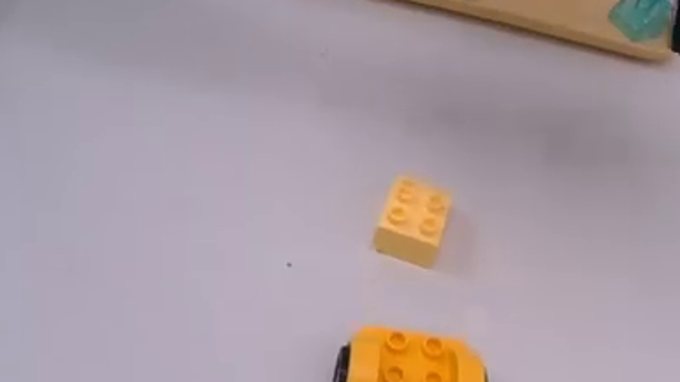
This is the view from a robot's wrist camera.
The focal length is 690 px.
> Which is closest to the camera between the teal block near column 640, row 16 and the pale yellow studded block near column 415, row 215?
The pale yellow studded block.
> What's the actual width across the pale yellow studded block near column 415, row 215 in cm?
3.1 centimeters.
